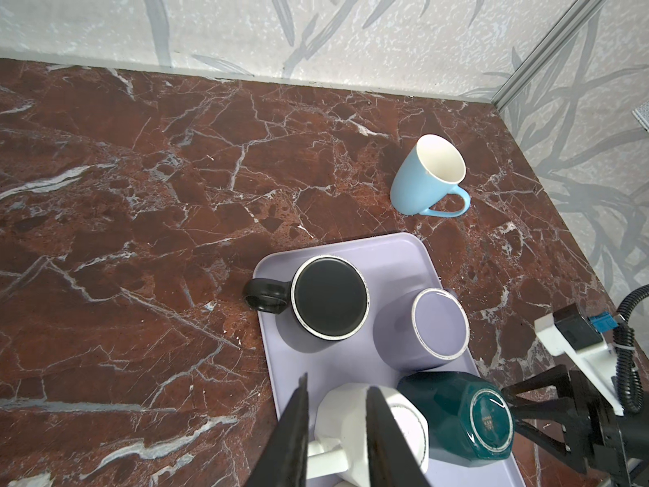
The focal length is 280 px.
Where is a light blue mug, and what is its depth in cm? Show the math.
Location: (417, 185)
Edge pixels: (396, 173), (464, 177)
Apparent size = √((464 − 396)² + (177 − 173)²) = 68 px
Physical size ≈ 9.7 cm
Distance from the camera = focal length × physical size / apparent size = 280 × 9.7 / 68 = 39.9 cm
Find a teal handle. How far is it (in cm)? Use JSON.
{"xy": [455, 190], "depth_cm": 40.1}
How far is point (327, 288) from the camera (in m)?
0.269
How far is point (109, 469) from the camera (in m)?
0.241
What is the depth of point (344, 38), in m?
0.519
